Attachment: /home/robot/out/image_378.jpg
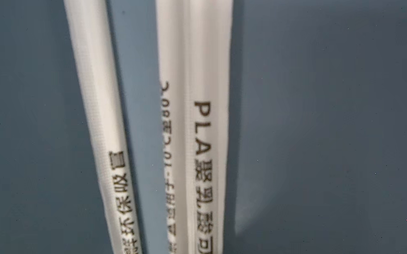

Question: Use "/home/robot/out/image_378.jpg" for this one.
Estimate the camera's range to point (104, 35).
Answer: about 7.7 centimetres

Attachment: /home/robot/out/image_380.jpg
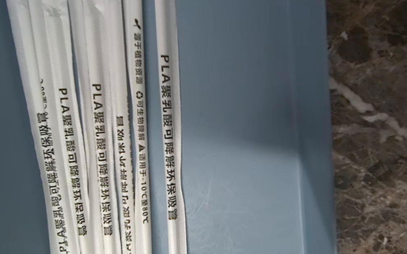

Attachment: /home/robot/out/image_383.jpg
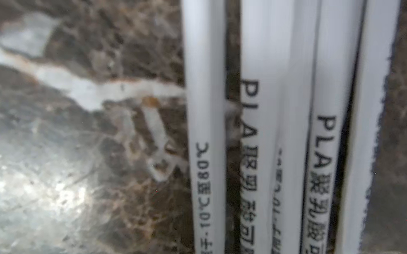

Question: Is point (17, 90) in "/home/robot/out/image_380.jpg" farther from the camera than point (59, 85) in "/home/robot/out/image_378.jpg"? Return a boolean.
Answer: true

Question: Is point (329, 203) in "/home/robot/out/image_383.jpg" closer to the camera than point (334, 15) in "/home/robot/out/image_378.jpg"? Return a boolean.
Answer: false

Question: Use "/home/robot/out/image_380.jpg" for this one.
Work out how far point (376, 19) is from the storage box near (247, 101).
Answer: about 7.6 centimetres

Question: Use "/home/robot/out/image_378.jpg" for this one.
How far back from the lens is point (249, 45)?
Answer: about 7.1 centimetres

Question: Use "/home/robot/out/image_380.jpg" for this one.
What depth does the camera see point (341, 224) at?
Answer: about 15.6 centimetres

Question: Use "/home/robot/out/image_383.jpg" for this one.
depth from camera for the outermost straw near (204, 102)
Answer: about 7.2 centimetres

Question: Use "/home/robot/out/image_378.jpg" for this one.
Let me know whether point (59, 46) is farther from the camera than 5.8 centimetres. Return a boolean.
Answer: true

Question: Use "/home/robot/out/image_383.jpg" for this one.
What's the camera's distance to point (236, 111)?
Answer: about 7.6 centimetres

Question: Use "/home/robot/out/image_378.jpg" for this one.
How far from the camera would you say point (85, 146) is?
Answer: about 8.3 centimetres

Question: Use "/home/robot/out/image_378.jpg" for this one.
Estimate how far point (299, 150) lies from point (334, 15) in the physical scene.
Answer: about 3.2 centimetres

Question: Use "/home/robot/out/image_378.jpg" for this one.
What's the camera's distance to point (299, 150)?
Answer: about 7.4 centimetres

